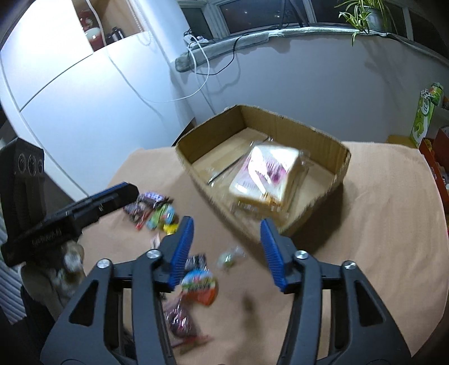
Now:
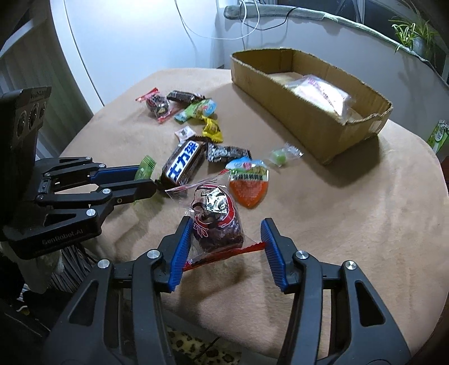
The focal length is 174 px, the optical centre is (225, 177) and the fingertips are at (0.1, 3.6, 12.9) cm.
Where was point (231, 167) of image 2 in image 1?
[185, 282]
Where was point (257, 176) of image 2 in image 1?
[206, 286]
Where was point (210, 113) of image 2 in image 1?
[169, 221]
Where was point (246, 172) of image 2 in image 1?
[196, 285]
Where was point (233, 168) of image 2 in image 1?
[186, 283]
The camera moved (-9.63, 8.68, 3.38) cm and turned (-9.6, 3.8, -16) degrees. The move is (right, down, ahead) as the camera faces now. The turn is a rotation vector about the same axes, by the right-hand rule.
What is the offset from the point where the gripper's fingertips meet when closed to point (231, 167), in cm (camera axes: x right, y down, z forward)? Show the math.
Match in image 1: (185, 282)
Lens distortion: too large to triangulate
Estimated depth ≈ 16.1 cm
Right of the camera = (x - centre x) × depth / focal length = (231 - 225) × 16.1 / 174 = 0.6 cm
Down from the camera = (y - centre y) × depth / focal length = (167 - 177) × 16.1 / 174 = -0.9 cm
Offset = (right, down, depth) - fingertips = (0.6, -0.9, 16.1) - (0.1, 3.6, 12.9) = (0.5, -4.5, 3.2) cm
Is that point where the fingertips would close? no
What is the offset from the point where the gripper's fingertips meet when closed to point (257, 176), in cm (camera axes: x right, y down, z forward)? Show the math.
Match in image 1: (206, 286)
Lens distortion: too large to triangulate
Estimated depth ≈ 15.8 cm
Right of the camera = (x - centre x) × depth / focal length = (257 - 225) × 15.8 / 174 = 2.9 cm
Down from the camera = (y - centre y) × depth / focal length = (176 - 177) × 15.8 / 174 = -0.1 cm
Offset = (right, down, depth) - fingertips = (2.9, -0.1, 15.8) - (0.1, 3.6, 12.9) = (2.8, -3.7, 2.9) cm
Is that point where the fingertips would close? no
